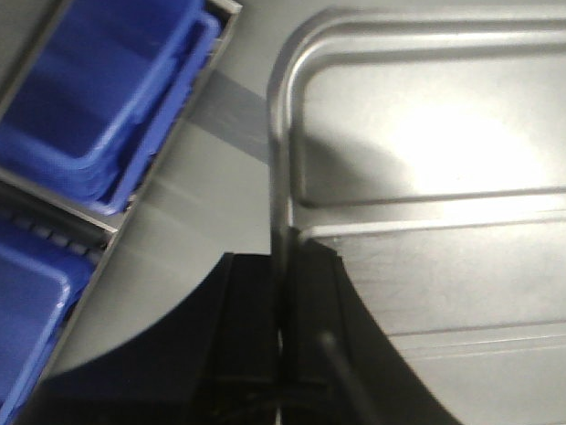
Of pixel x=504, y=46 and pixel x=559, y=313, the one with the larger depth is pixel x=559, y=313.
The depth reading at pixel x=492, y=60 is 12.7 cm.
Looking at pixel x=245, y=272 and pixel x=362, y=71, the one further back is pixel x=362, y=71.
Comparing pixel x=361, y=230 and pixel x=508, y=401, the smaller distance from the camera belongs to pixel x=361, y=230.
